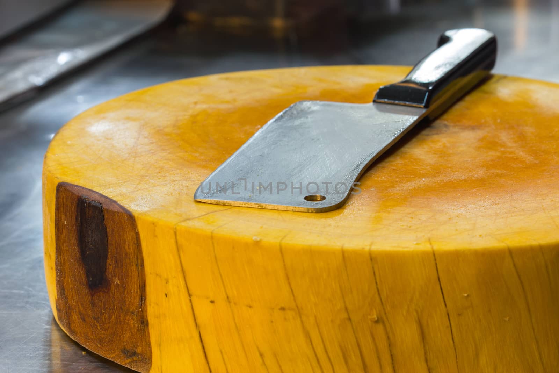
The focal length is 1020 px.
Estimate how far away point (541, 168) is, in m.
0.629
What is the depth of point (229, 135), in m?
0.705
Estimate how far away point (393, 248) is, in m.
0.547
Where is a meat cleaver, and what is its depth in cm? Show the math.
Position in the image: (346, 134)
Endpoints: (201, 201), (496, 48)
Apparent size = sqrt((496 - 201)**2 + (201 - 48)**2) = 332 px
Actual size ~ 21.5 cm
Distance = focal length * actual size / apparent size = 1020 * 21.5 / 332 = 66.1 cm
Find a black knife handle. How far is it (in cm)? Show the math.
Position in the image: (445, 71)
Endpoints: (374, 101), (495, 38)
Apparent size = sqrt((495 - 374)**2 + (101 - 38)**2) = 136 px
Actual size ~ 10.2 cm
Distance = focal length * actual size / apparent size = 1020 * 10.2 / 136 = 76.5 cm
